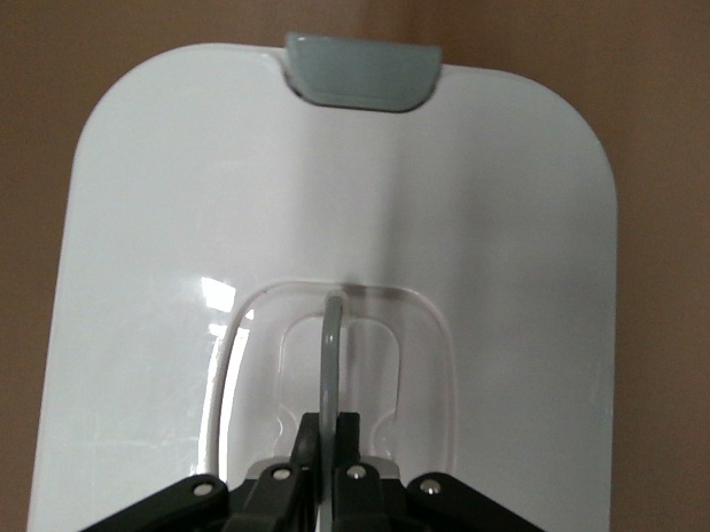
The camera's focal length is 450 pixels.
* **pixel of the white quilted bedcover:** not visible
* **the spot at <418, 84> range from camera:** 22 cm
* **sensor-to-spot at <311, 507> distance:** 13 cm
